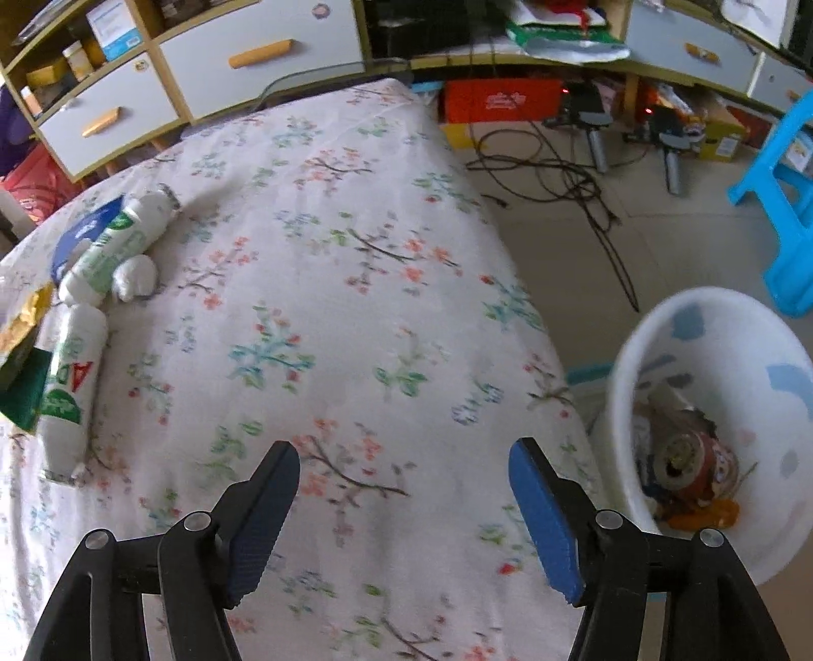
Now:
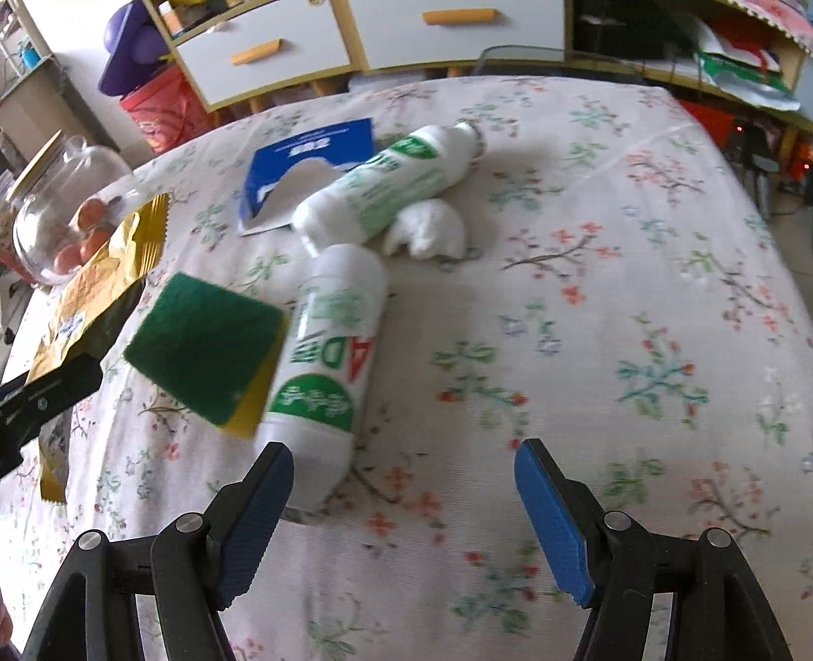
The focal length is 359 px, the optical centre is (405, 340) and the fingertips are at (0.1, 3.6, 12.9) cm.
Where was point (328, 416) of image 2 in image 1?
[61, 413]
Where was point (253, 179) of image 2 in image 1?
[54, 262]
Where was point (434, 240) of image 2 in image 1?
[129, 287]
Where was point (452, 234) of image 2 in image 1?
[140, 279]
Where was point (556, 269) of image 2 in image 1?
[204, 285]
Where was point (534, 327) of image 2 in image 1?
[182, 334]
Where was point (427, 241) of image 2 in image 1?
[125, 289]
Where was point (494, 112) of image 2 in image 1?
[214, 159]
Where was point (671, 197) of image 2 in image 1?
[331, 187]
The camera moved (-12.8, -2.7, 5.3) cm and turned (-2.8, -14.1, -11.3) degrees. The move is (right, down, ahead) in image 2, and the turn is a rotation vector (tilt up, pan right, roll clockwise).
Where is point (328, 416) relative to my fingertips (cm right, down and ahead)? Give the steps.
Same point in image 1: (61, 413)
Lens distortion: too large to triangulate
Depth by eye ≈ 11.1 cm
Right of the camera = (x − centre x) × depth ÷ focal length = (328 − 405) × 11.1 ÷ 359 = -2.4 cm
Down from the camera = (y − centre y) × depth ÷ focal length = (416 − 340) × 11.1 ÷ 359 = 2.3 cm
Offset = (right, down, depth) − fingertips = (-2.4, 2.3, 11.1) − (0.1, 3.6, 12.9) = (-2.5, -1.3, -1.8) cm
Would the fingertips close on that exact spot? maybe
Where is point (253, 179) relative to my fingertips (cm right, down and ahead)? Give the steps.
Same point in image 1: (54, 262)
Lens distortion: too large to triangulate
Depth by eye ≈ 20.0 cm
Right of the camera ≈ -9.9 cm
Down from the camera ≈ -10.4 cm
Offset = (right, down, depth) − fingertips = (-9.9, -10.4, 20.0) − (0.1, 3.6, 12.9) = (-10.0, -14.0, 7.1) cm
Would the fingertips close on that exact spot? no
